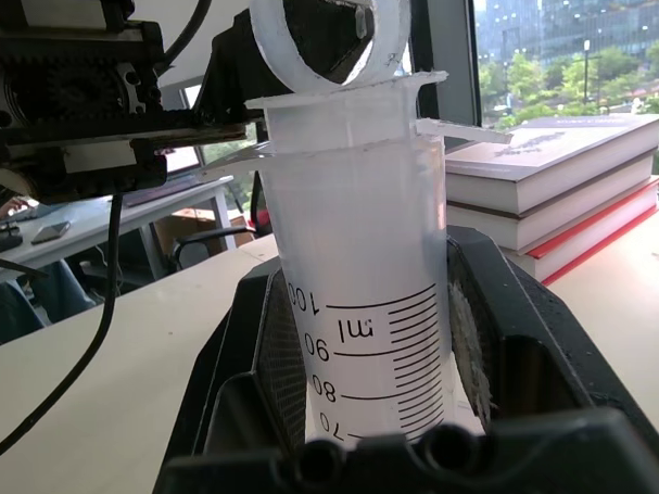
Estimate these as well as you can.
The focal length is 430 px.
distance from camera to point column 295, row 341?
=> 9.0 cm
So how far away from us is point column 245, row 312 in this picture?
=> 7.5 cm
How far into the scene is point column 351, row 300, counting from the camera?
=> 7.6 cm
